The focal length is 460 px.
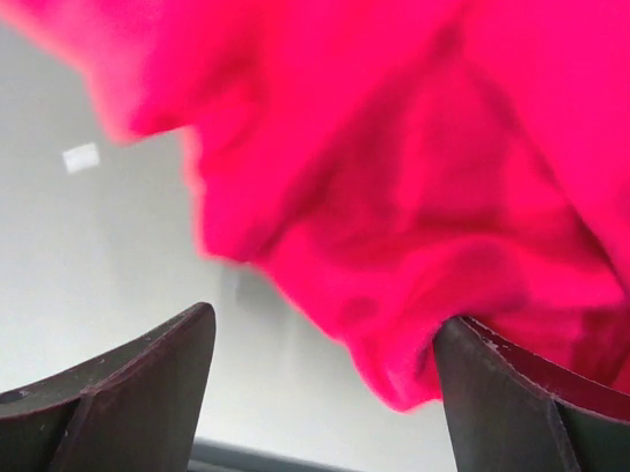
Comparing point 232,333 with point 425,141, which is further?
point 232,333

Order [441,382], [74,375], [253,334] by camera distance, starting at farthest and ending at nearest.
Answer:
1. [253,334]
2. [441,382]
3. [74,375]

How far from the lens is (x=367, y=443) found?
179 mm

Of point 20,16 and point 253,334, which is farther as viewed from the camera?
point 253,334

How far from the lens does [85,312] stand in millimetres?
176

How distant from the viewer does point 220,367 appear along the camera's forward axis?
175 mm

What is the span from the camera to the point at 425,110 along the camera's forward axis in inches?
4.70

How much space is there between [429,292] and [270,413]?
92 millimetres

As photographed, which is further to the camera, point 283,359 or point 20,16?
point 283,359

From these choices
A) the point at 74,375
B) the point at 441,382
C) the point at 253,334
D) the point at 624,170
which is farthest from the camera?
the point at 253,334

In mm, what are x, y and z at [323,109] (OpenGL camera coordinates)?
(2, 33, -119)

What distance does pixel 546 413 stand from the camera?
0.068 m

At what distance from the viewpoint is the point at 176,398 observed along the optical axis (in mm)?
110

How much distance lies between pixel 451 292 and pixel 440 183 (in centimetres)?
3.1

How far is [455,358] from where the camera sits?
0.383 ft

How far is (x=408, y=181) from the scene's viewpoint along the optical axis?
0.412 feet

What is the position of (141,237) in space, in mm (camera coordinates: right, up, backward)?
(-59, -1, -157)

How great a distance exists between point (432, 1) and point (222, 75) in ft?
0.183

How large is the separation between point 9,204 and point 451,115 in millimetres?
150

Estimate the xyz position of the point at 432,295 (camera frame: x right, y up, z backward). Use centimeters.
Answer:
(3.4, -1.7, -12.8)

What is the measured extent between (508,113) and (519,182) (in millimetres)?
18

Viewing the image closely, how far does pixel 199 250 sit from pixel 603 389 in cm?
12.1

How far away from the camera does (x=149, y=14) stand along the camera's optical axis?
0.117 m
